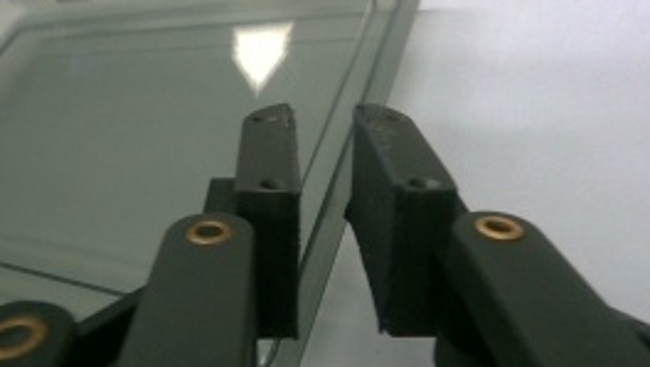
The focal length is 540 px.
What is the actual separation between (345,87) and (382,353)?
80mm

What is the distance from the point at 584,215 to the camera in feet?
0.408

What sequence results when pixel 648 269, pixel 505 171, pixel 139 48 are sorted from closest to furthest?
pixel 648 269, pixel 505 171, pixel 139 48

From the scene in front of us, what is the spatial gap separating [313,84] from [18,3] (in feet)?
0.712

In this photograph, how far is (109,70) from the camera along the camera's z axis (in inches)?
8.62

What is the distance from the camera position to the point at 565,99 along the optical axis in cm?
14.2

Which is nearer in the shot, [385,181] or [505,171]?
[385,181]

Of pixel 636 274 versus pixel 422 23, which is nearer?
pixel 636 274

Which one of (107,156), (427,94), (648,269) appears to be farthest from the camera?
(107,156)

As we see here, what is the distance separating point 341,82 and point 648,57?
3.23 inches

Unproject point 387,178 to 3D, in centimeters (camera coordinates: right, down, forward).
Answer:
(0.9, -0.1, 8.1)

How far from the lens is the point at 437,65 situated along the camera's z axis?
0.535 feet

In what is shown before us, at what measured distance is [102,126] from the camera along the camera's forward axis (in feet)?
0.644

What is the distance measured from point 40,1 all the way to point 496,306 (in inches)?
11.91

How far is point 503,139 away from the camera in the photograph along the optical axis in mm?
142

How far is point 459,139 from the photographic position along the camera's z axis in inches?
5.76

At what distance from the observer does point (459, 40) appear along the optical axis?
0.545 ft

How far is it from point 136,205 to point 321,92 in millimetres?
68

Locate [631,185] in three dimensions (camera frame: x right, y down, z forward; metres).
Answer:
(0.068, 0.000, 0.124)

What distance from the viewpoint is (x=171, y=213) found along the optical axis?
0.519 feet

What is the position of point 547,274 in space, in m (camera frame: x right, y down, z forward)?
(0.026, 0.011, 0.065)

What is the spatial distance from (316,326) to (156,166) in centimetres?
8.0

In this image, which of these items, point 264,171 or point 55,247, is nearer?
point 264,171
